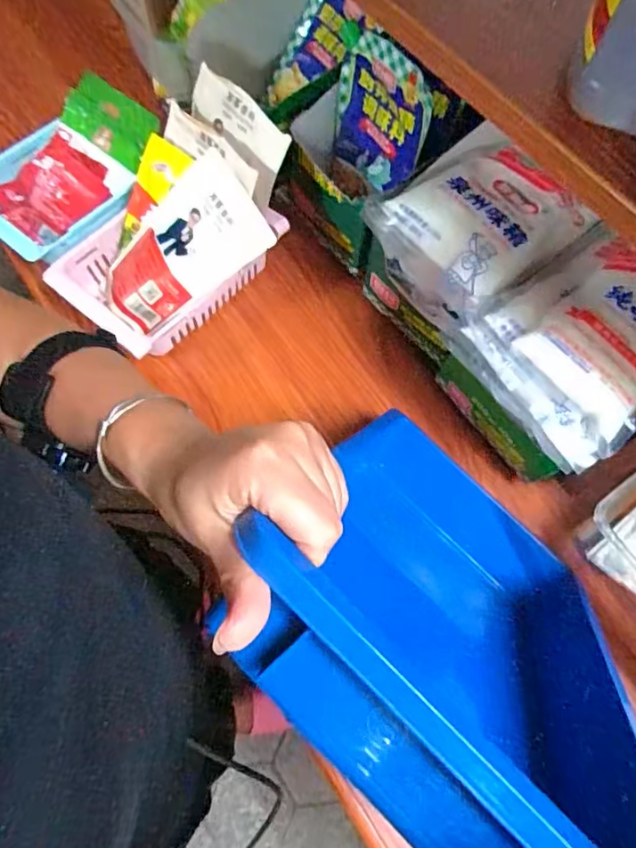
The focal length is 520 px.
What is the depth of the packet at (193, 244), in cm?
55.4
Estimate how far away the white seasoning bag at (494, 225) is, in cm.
52.1
